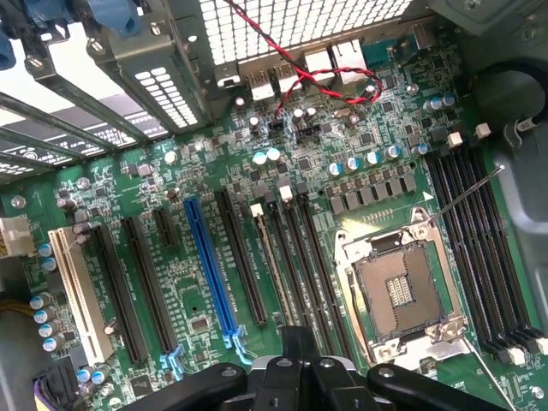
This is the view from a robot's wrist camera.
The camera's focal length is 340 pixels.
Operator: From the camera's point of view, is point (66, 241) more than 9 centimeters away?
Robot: Yep
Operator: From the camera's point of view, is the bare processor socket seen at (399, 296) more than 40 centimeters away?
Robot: Nope
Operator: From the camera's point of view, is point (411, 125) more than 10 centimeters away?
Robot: Yep
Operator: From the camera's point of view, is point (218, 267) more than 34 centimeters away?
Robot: Nope
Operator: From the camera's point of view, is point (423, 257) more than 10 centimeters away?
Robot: Yep
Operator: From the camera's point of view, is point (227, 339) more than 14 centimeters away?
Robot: Yep
